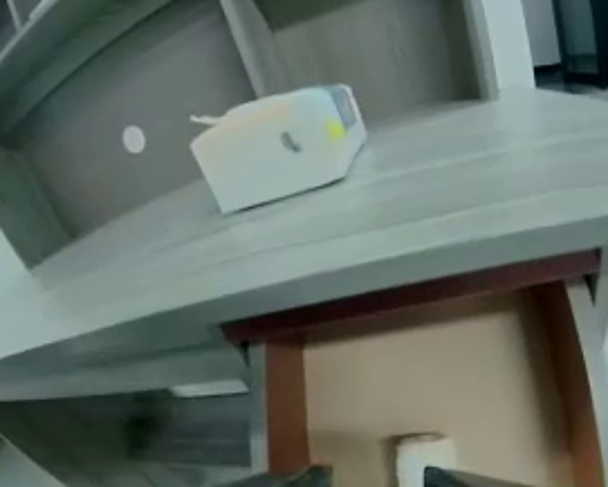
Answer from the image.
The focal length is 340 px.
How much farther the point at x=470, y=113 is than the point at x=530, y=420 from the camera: 13.0cm.
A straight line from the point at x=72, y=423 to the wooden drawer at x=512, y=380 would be 79.1cm long.
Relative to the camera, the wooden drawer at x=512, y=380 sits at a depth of 16.9cm.
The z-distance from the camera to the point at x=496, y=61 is 40.3cm.
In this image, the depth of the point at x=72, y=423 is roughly 58.7cm.
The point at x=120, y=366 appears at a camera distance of 22.6cm.
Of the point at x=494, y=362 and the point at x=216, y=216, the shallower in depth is the point at x=494, y=362.
